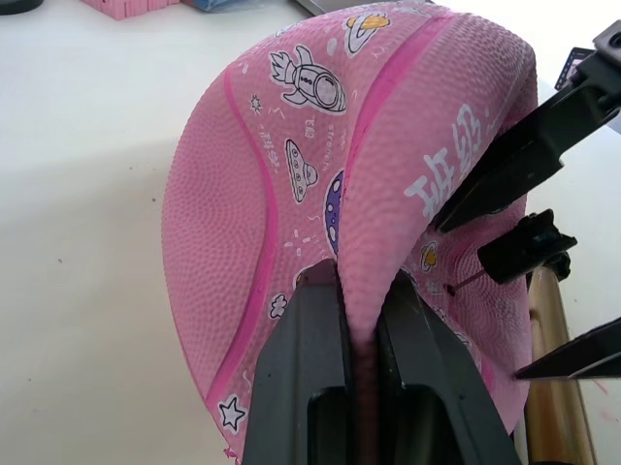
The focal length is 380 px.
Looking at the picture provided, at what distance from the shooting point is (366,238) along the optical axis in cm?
6.8

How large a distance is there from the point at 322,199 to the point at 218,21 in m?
0.355

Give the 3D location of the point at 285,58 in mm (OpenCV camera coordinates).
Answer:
(-7, -49, 108)

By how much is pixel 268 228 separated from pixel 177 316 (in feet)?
0.140

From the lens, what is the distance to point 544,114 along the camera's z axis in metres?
0.128

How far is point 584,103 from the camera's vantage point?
12.4cm

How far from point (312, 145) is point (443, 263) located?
6.9 cm

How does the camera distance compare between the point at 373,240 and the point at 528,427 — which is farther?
the point at 528,427

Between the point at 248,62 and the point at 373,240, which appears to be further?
the point at 248,62

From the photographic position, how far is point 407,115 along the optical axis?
0.073 metres

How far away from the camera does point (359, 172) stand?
0.072 m

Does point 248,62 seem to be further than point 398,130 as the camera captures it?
Yes

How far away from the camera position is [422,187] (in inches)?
2.77

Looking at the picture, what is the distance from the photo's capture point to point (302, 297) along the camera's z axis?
6.9cm

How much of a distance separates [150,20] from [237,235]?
1.066 ft

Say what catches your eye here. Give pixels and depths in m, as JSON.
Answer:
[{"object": "pink ball", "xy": [261, 203], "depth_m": 0.127}]

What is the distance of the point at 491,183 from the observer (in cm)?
13.9

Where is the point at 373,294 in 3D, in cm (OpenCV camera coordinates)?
(1.1, 1.1, 6.7)
